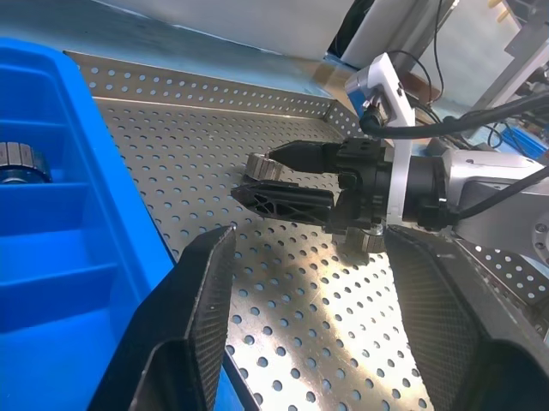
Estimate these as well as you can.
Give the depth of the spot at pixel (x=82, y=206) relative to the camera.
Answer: 7.3 in.
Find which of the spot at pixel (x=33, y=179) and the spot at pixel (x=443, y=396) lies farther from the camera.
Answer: The spot at pixel (x=33, y=179).
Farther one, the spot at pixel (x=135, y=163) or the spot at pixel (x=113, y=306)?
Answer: The spot at pixel (x=135, y=163).
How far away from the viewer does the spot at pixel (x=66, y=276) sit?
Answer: 5.5 in.
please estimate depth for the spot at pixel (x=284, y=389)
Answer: 7.5 in.
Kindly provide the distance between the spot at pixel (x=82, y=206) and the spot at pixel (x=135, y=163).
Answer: 3.4 in.
